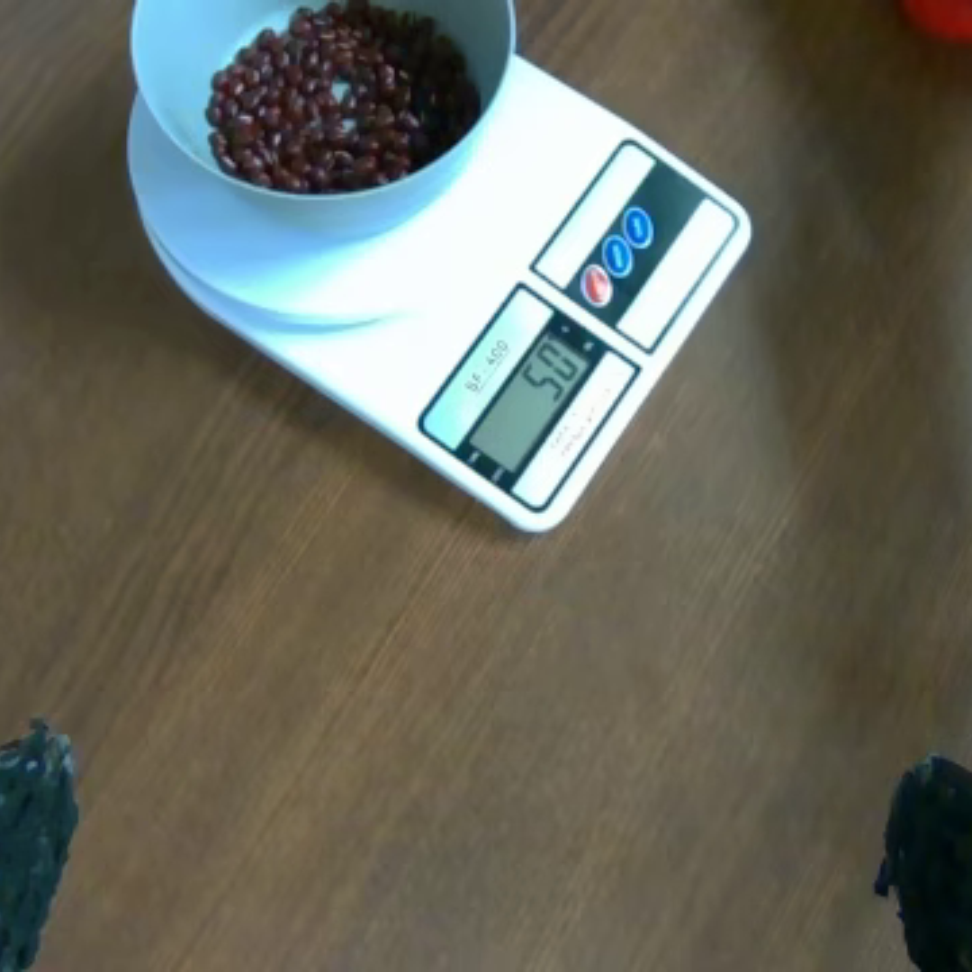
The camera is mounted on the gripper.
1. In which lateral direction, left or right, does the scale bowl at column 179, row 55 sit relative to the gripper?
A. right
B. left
B
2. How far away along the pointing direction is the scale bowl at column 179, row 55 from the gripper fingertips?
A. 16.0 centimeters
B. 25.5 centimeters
B
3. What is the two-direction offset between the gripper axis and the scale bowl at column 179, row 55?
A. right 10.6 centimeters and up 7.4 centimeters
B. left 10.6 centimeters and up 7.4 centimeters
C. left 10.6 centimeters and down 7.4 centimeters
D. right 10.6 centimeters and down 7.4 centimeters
B
